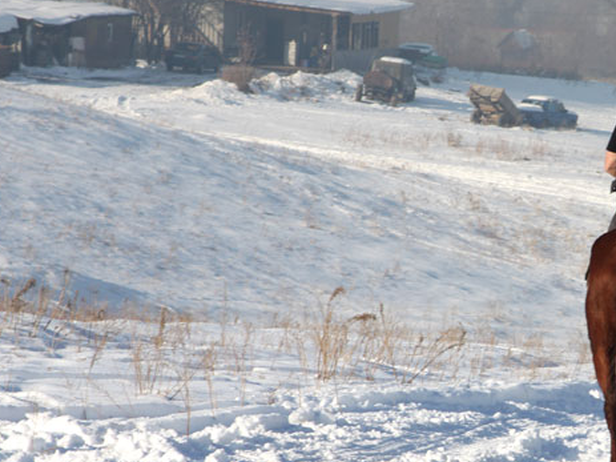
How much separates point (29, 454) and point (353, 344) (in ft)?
15.7

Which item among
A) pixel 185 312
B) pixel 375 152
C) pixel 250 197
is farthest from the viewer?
pixel 375 152

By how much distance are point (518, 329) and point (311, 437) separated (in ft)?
28.9

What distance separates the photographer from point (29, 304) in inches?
414

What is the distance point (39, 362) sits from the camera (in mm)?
6885

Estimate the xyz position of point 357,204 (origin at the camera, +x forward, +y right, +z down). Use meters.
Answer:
(20.53, 1.08, -0.58)

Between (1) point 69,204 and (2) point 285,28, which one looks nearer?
(1) point 69,204

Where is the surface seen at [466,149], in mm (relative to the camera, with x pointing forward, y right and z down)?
(30760, 5228, -2681)

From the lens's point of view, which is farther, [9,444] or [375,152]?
[375,152]

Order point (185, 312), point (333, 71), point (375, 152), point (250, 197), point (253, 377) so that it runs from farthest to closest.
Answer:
point (333, 71), point (375, 152), point (250, 197), point (185, 312), point (253, 377)

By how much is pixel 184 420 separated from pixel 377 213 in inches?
582

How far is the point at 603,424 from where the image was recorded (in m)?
6.37

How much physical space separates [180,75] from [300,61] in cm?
831

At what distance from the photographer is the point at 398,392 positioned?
6.56 meters

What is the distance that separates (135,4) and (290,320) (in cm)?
4979

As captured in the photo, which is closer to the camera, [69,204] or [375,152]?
[69,204]

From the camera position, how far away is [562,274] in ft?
58.1

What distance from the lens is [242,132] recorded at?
105ft

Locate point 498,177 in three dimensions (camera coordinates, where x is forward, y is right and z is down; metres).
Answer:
(25.94, 5.31, -1.48)

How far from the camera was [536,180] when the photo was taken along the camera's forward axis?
85.1ft

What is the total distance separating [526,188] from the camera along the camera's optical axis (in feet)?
81.2

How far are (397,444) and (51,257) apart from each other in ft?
30.9

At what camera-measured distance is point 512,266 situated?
58.6 ft
